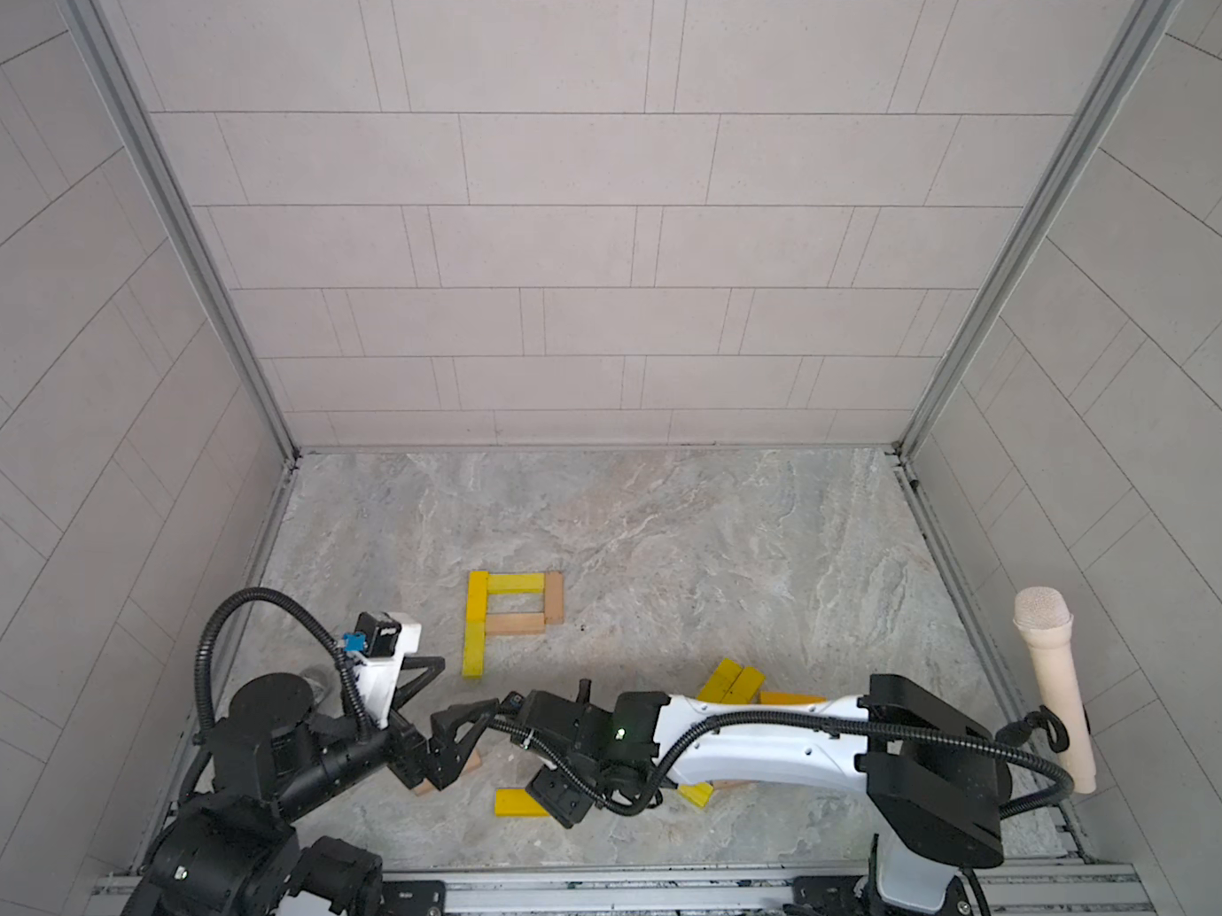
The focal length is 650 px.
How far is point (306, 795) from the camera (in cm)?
51.0
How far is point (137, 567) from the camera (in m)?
0.855
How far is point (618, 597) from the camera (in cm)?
102.7
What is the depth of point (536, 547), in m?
1.092
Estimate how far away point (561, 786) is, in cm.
71.3
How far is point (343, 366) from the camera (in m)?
1.110
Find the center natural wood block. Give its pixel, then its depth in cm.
(556, 578), 103.0 cm
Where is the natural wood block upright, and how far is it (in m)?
(504, 622), 0.986 m
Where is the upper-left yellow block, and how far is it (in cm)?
(476, 580), 102.5 cm
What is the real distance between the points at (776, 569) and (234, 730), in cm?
83.6
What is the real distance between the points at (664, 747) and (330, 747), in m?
0.275
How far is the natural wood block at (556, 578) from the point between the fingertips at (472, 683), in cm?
40.5
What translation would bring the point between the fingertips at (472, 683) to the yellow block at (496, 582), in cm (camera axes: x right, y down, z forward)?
-2.4, -4.8, 40.6
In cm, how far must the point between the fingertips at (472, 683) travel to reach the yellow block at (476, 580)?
39.8
